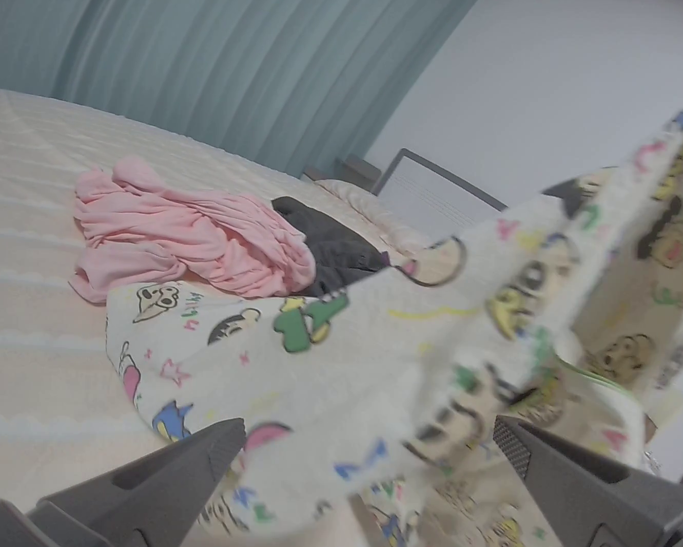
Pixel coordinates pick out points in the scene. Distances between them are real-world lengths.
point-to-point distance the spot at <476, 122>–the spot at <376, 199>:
0.725 m
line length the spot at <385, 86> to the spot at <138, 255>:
1.847 m
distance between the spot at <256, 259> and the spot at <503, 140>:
1.395 m
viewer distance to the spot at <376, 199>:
1.459 m
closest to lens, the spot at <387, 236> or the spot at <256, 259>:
the spot at <256, 259>
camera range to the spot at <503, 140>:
1.146 m
